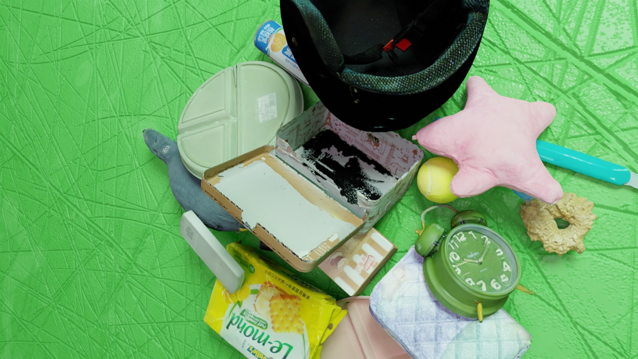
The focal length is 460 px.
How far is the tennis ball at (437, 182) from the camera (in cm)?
63.1
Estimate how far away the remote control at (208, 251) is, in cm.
73.8
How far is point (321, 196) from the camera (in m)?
0.56
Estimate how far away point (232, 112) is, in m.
0.72
